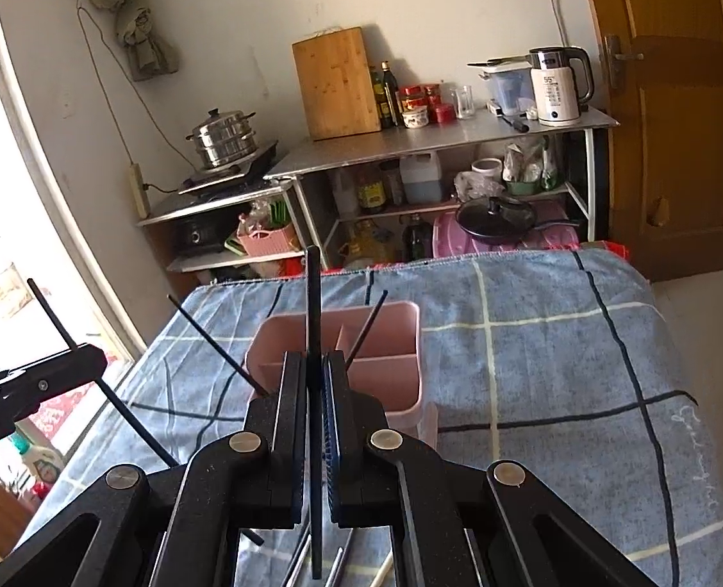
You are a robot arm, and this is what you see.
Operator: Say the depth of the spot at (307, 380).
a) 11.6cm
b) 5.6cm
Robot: a
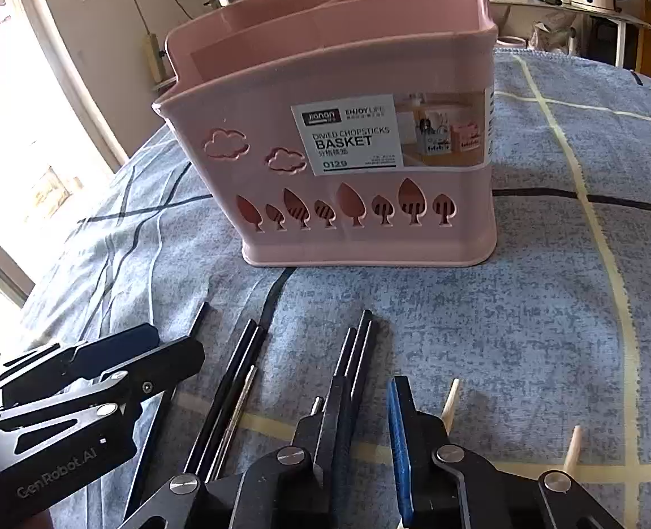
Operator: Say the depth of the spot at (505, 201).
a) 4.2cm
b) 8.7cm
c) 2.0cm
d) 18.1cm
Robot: d
